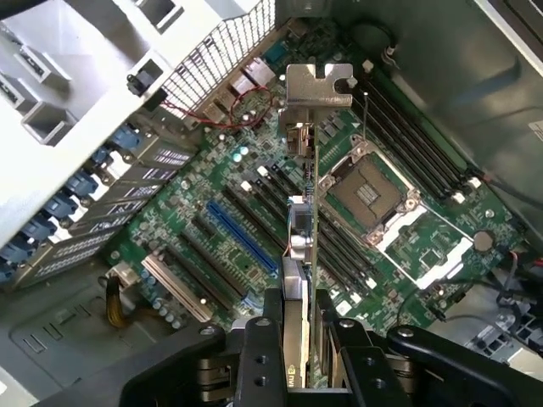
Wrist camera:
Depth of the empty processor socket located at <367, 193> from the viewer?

It's 32.3 centimetres away.

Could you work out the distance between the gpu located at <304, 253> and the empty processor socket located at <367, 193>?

Around 18.8 centimetres, point to point.

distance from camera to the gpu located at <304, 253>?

Approximately 15.5 centimetres.

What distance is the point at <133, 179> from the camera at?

It's about 24.2 centimetres away.

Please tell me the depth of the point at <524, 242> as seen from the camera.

Looks like 32.7 centimetres.

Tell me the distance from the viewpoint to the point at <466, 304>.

The camera is 34.0 centimetres from the point at <466, 304>.

